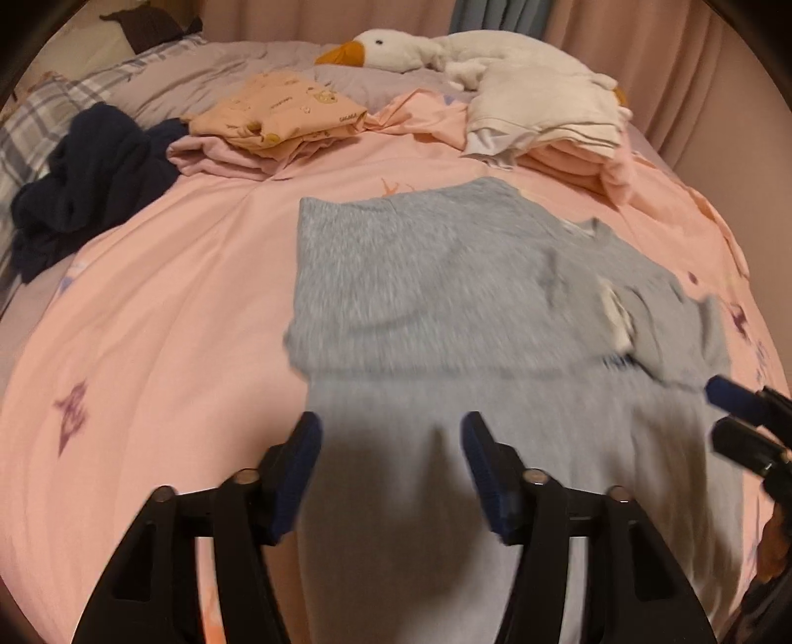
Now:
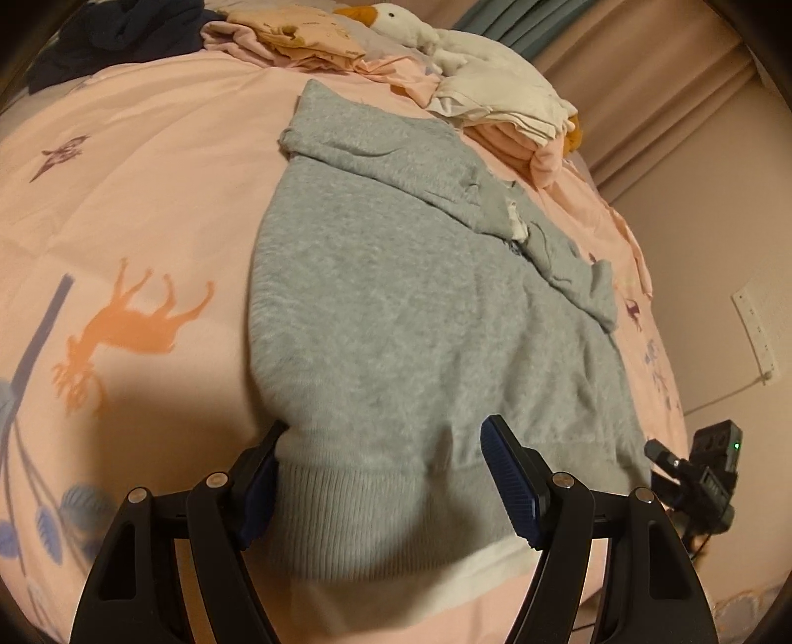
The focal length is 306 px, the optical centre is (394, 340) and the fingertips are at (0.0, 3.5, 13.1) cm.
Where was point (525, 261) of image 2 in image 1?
[633, 373]
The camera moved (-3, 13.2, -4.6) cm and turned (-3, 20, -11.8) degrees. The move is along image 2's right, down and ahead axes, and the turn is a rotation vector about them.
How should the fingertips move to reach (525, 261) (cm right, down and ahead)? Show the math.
Same point in image 1: (633, 373)
Lens distortion: too large to triangulate
Estimated depth ≈ 29.8 cm
Right of the camera ≈ 14.0 cm
Down from the camera ≈ -8.4 cm
Offset = (right, down, depth) − fingertips = (14.0, -8.4, 29.8) − (0.0, 3.5, 13.1) = (14.0, -11.9, 16.7) cm
Would the fingertips close on that exact spot? no
